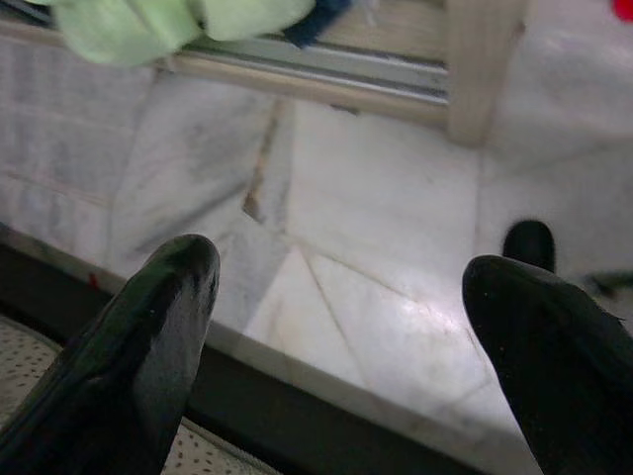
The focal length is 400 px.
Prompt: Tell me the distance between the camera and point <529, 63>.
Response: The image puts point <529, 63> at a depth of 57 centimeters.

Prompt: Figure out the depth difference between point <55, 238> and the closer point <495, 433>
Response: From the camera, point <55, 238> is more distant than point <495, 433> by 31 centimeters.

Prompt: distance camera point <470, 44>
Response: The z-distance from the camera to point <470, 44> is 31 centimeters.

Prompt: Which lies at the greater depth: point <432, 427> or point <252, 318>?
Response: Measured from the camera, the farther of point <432, 427> and point <252, 318> is point <252, 318>.

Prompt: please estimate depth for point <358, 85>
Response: In camera coordinates, point <358, 85> has a depth of 55 centimeters.

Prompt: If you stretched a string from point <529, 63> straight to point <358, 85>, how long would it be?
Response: The segment joining point <529, 63> and point <358, 85> has a length of 25 centimeters.

